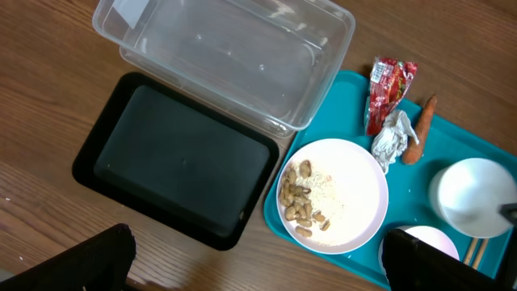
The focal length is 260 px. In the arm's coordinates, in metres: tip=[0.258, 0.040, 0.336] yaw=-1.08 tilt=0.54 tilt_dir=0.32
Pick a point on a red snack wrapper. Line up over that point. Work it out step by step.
Red snack wrapper: pixel (393, 72)
Going straight down, the gripper lands at: (237, 181)
Offset right in the picture: about 0.251 m
Offset up in the picture: about 0.180 m
Picture right, in the arm's axes = (cos(yaw), sin(yaw)) = (cos(-1.08), sin(-1.08)) = (0.471, -0.882)
Picture up, in the arm's axes = (-sin(yaw), cos(yaw)) = (0.882, 0.471)
Move = offset right * picture right + offset up * picture up = 0.251 * (0.471, -0.882) + 0.180 * (0.882, 0.471) = (0.277, -0.137) m
Goal = tip + move = (0.258, 0.040) + (0.277, -0.137) = (0.535, -0.097) m
Distance to move = sqrt(0.277^2 + (-0.137)^2) = 0.309 m
Lined up before moving (within 0.02 m)? 0.309 >= 0.02, so no
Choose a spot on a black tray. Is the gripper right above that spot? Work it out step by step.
Black tray: pixel (171, 158)
Going straight down, the gripper lands at: (237, 181)
Offset right in the picture: about -0.108 m
Offset up in the picture: about 0.038 m
Picture right, in the arm's axes = (cos(yaw), sin(yaw)) = (cos(-1.08), sin(-1.08)) = (0.471, -0.882)
Picture up, in the arm's axes = (-sin(yaw), cos(yaw)) = (0.882, 0.471)
Move = offset right * picture right + offset up * picture up = -0.108 * (0.471, -0.882) + 0.038 * (0.882, 0.471) = (-0.017, 0.113) m
Goal = tip + move = (0.258, 0.040) + (-0.017, 0.113) = (0.241, 0.153) m
Distance to move = sqrt((-0.017)^2 + 0.113^2) = 0.114 m
Lined up (within 0.02 m)? 0.114 >= 0.02, so no
